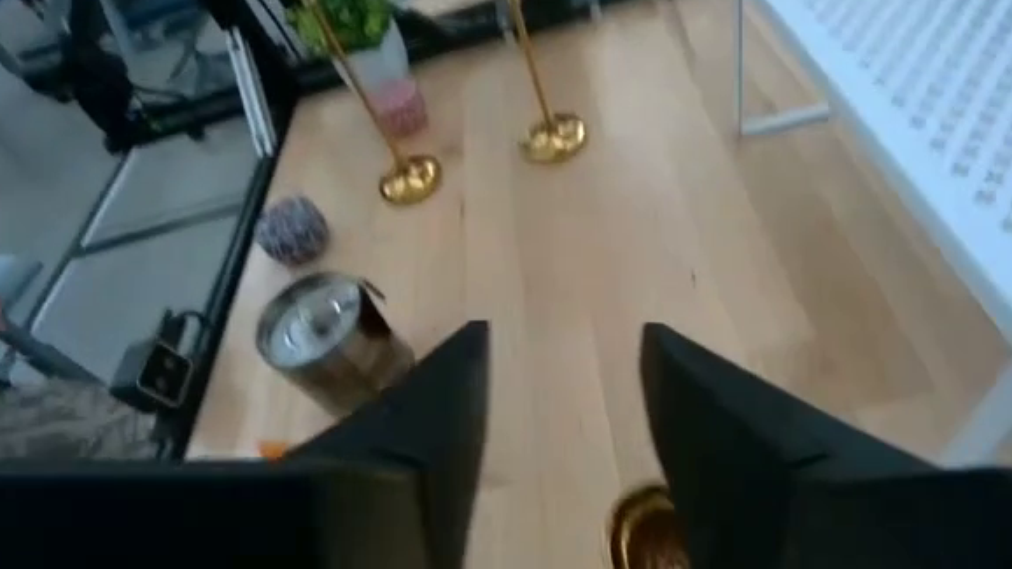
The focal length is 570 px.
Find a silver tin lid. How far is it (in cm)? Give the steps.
Position in the image: (312, 316)
Edges: (264, 357), (356, 279)
Apparent size = √((356 - 264)² + (357 - 279)²) = 121 px
Real size ≈ 7.4 cm
Distance from the camera = focal length · real size / apparent size = 570 · 7.4 / 121 = 34.9 cm
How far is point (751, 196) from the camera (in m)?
0.438
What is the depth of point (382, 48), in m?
0.627
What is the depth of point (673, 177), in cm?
47.3
